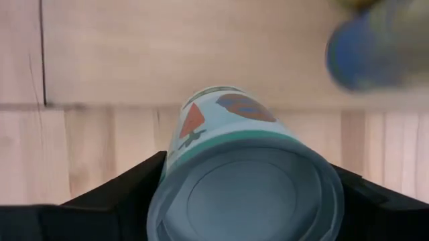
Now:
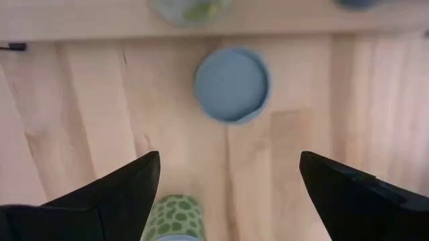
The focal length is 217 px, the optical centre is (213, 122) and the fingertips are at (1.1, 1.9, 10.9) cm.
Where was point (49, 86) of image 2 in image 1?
[95, 137]
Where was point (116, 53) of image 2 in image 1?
[151, 114]
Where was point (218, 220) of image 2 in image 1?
out of view
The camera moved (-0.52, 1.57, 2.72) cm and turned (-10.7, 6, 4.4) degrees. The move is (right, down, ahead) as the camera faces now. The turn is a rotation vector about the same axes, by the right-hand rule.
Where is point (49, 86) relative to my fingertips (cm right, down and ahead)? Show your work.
Same point in image 1: (95, 137)
Lens distortion: small, but the parallax is too slight for a reliable depth
Estimated depth ≈ 18.6 cm
Right of the camera = (x - centre x) * depth / focal length = (49 - 213) * 18.6 / 217 = -14.1 cm
Down from the camera = (y - centre y) * depth / focal length = (86 - 122) * 18.6 / 217 = -3.1 cm
Offset = (right, down, depth) - fingertips = (-14.1, -3.1, 18.6) - (1.1, 1.9, 10.9) = (-15.2, -5.0, 7.7) cm
Between the fingers? no
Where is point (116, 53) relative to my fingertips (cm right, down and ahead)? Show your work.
Same point in image 1: (151, 114)
Lens distortion: small
Without the rotation = (151, 114) rotated by (10.7, -6, -4.4) degrees = (122, 78)
Parallax in y = 78 - 53 = 25 px
Pixels from centre = 78 - 122 = -44 px
Depth = (focal length * move down - pixels from centre * move ahead) / parallax = (217 * 1.57 - (-44) * 2.72) / 25 = (340.69 - (-119.68)) / 25 = 460.37 / 25 = 18.4 cm
Right of the camera = (x - centre x) * depth / focal length = (116 - 213) * 18.4 / 217 = -8.2 cm
Down from the camera = (y - centre y) * depth / focal length = (53 - 122) * 18.4 / 217 = -5.9 cm
Offset = (right, down, depth) - fingertips = (-8.2, -5.9, 18.4) - (1.1, 1.9, 10.9) = (-9.3, -7.8, 7.5) cm
Between the fingers? no
